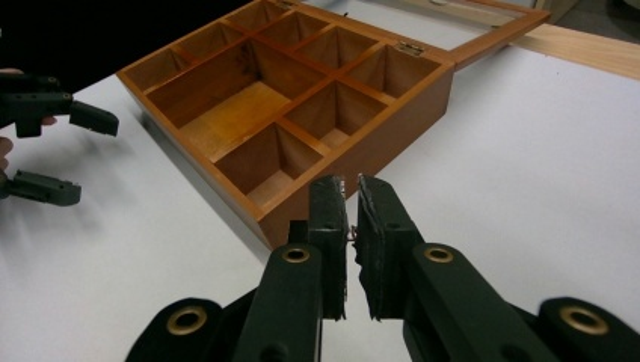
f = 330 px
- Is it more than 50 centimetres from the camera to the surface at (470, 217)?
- No
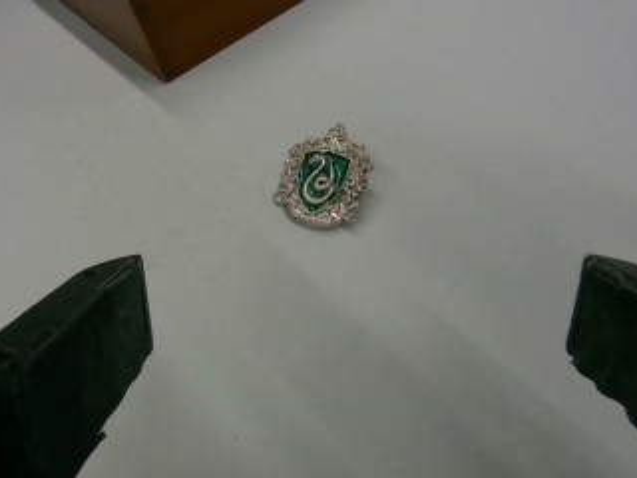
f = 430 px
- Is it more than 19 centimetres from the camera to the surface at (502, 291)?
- No
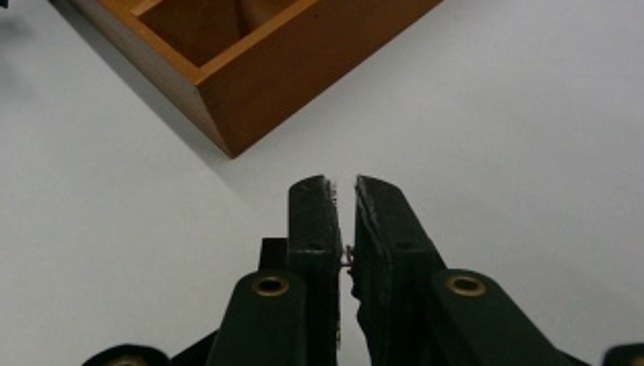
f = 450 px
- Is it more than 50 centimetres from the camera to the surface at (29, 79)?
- No
